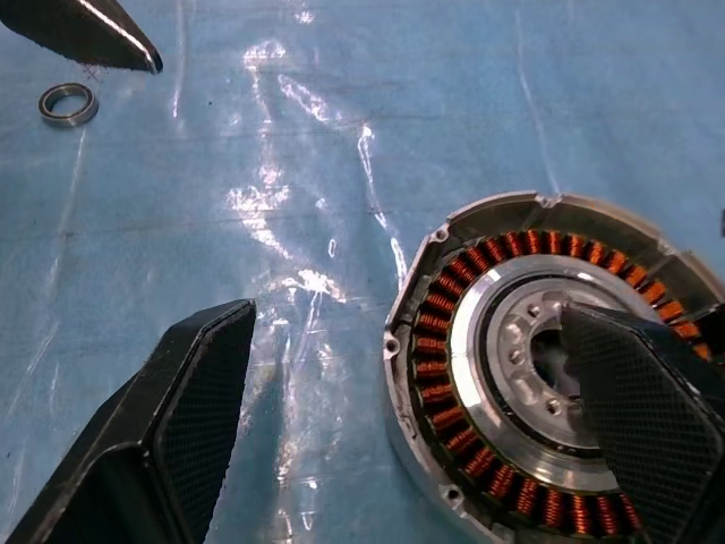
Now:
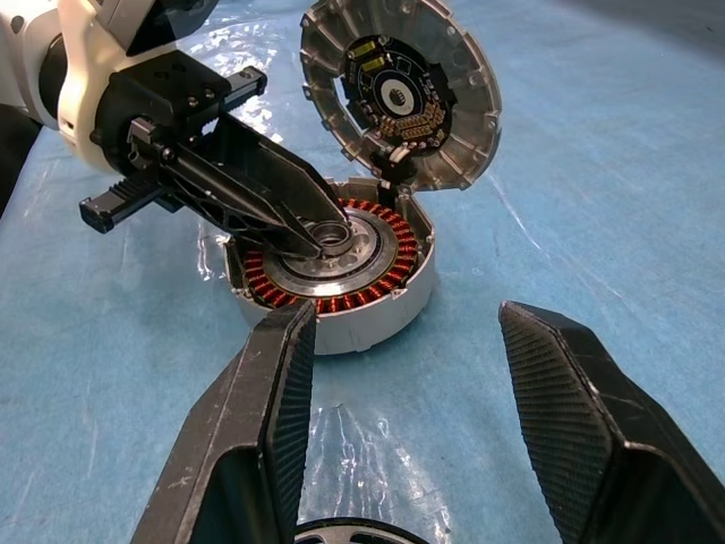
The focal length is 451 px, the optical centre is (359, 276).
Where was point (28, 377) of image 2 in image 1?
out of view
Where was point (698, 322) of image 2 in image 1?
out of view
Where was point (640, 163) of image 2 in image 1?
out of view
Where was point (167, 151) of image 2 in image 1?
out of view
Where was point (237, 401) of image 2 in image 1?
on the gripper
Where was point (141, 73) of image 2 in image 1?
out of view
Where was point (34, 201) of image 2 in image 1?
out of view
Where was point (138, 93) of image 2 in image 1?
out of view
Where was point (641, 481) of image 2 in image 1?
on the gripper
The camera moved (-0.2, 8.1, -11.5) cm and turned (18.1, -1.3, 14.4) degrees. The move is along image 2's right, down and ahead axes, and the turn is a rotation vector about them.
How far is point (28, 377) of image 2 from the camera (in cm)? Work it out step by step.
Match in image 1: out of view, so can't triangulate
Estimated depth ≈ 20.2 cm
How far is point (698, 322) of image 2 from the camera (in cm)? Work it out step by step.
Match in image 1: out of view, so can't triangulate
Estimated depth ≈ 18.7 cm
